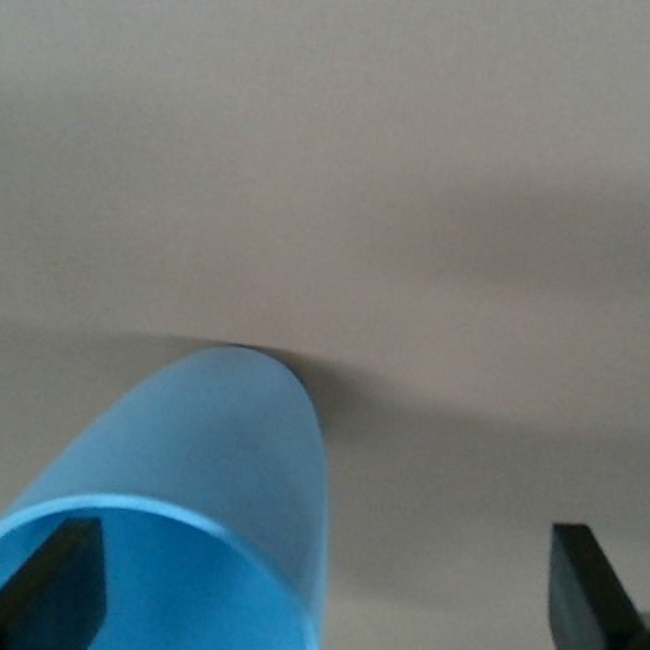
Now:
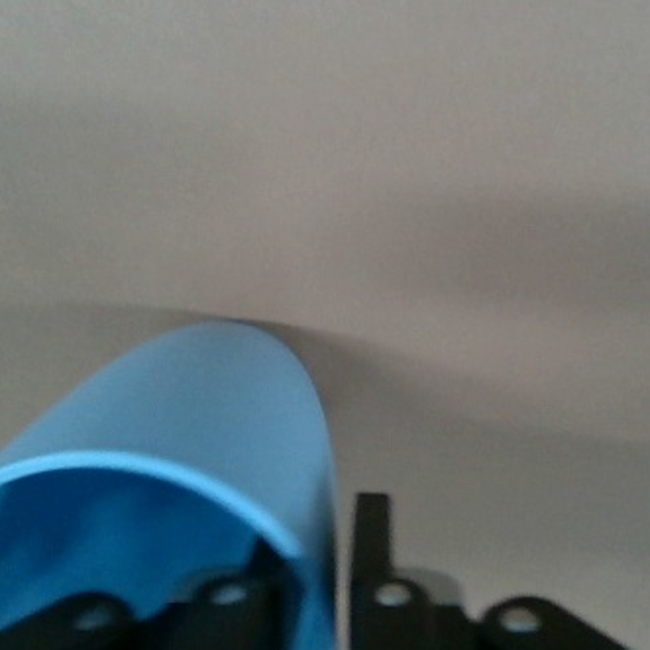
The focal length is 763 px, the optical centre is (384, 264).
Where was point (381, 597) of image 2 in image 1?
on the gripper
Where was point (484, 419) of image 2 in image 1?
[476, 438]
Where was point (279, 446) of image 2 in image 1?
[288, 473]
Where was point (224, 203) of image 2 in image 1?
[236, 240]
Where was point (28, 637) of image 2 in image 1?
on the gripper
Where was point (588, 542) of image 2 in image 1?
hidden
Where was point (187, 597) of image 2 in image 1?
on the gripper
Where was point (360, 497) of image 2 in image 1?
on the gripper
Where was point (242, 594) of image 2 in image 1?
on the gripper
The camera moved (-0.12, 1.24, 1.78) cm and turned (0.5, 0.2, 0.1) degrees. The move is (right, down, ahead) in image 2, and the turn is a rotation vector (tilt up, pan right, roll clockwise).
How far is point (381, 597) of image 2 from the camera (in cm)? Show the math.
In image 1: it moves with the camera, so can't triangulate
Estimated depth: about 11.7 cm
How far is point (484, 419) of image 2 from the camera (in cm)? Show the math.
In image 1: (476, 438)
Lens distortion: small
Without the rotation = (476, 438) rotated by (-0.5, -0.2, -0.1) degrees = (474, 445)
Shift in y = 445 - 419 = 26 px
Pixels from centre = 445 - 264 = 181 px
Depth = (focal length * move down - pixels from centre * move ahead) / shift = (763 * 1.24 - 181 * 1.78) / 26 = (946.12 - 322.18) / 26 = 623.94 / 26 = 24.0 cm
